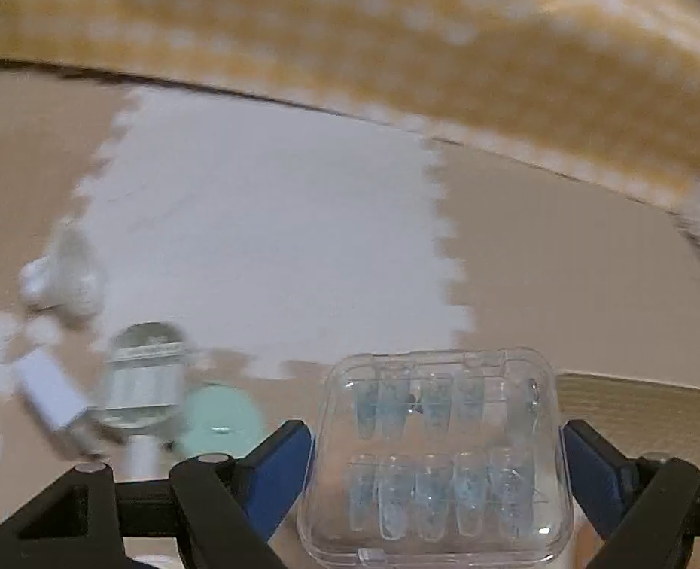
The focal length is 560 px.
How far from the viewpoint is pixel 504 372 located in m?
0.139

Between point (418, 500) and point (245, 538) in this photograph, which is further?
point (418, 500)

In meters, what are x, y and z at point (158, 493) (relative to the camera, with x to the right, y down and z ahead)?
(-0.037, 0.038, 0.096)

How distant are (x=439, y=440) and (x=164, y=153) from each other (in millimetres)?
379

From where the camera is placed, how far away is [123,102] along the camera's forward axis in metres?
0.467

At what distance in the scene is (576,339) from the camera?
0.409 m

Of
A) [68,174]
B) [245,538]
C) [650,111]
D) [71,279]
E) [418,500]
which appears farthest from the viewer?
[650,111]

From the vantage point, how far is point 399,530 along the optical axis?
0.119m

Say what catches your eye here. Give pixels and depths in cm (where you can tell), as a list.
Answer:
- grey-white tray (138, 387): 26.4 cm
- white charger block (51, 392): 24.5 cm
- floor mat (257, 217): 41.2 cm
- cream lattice basket (656, 415): 27.6 cm
- clear plastic case (436, 460)

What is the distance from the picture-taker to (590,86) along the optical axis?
480 mm

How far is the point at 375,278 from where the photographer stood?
1.311ft

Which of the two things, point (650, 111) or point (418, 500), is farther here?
point (650, 111)

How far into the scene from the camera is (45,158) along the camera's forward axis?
397mm

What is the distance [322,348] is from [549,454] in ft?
0.766

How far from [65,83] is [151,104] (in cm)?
9.9

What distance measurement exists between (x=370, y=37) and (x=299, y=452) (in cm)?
41.7

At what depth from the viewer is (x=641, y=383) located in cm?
25.7

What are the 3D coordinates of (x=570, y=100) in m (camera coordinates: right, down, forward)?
(0.210, -0.183, 0.498)
